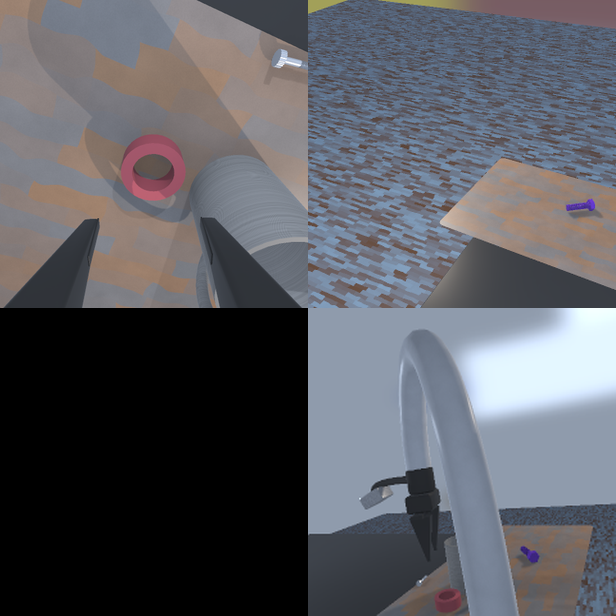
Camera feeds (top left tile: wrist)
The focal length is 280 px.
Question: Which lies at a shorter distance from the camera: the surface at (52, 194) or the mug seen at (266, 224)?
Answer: mug seen at (266, 224)

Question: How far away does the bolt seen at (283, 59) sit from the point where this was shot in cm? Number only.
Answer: 18.8

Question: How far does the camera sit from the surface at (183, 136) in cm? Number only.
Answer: 22.1

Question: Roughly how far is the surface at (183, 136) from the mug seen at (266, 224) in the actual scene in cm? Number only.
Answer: 9.5

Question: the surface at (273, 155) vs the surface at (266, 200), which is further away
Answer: surface at (273, 155)

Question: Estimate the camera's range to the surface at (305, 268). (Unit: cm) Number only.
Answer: 18.8

